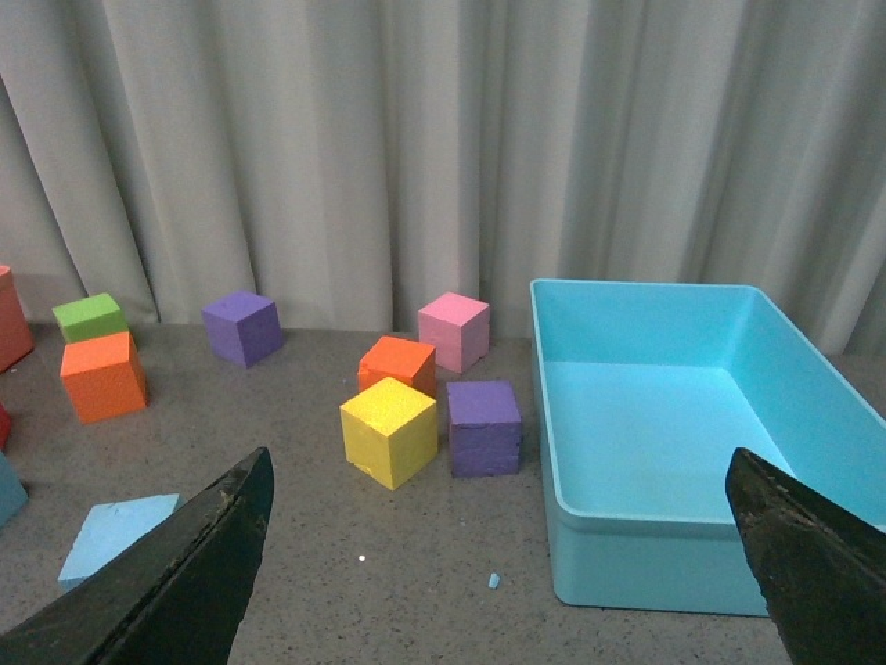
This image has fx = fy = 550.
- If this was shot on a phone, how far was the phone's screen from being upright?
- 30 degrees
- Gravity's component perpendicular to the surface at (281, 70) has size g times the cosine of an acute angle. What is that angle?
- 89 degrees
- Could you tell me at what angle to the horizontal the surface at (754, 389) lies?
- 84 degrees
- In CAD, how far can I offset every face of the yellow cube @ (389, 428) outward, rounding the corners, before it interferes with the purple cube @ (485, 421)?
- 1.1 cm
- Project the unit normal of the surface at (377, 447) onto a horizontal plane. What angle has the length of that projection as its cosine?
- 1 degree
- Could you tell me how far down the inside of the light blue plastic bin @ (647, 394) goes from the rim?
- 9.7 cm
